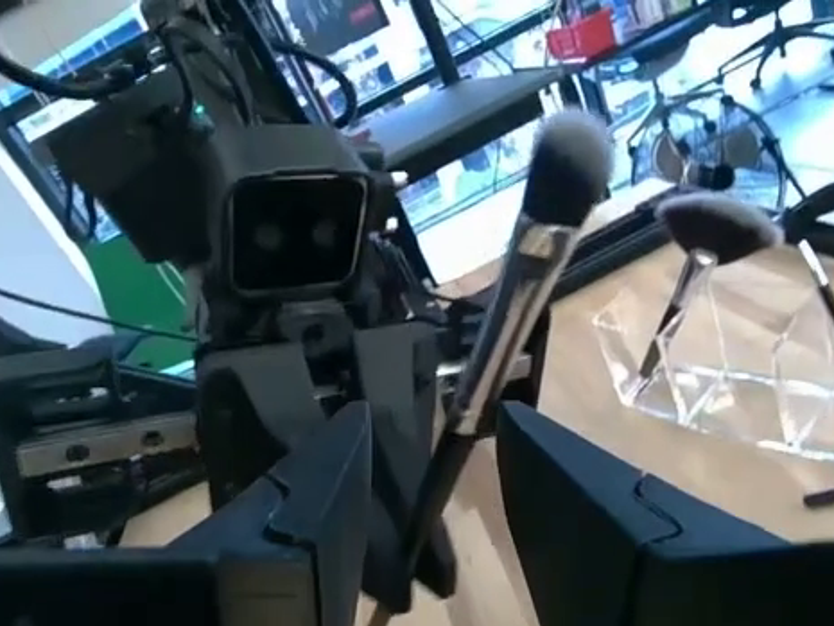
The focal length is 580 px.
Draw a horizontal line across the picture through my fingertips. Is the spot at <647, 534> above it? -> No.
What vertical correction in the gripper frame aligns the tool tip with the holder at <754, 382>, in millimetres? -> The TCP, moving up or down in the gripper's frame to center on the holder at <754, 382>, needs to go 128 millimetres down.
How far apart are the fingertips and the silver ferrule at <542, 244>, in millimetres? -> The separation between the fingertips and the silver ferrule at <542, 244> measures 47 millimetres.
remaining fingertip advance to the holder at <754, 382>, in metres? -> To be level with the holder at <754, 382>, the gripper must still advance 0.274 metres.
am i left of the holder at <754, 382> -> yes
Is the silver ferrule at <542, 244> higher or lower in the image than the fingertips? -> In the image, the silver ferrule at <542, 244> appears higher than the fingertips.
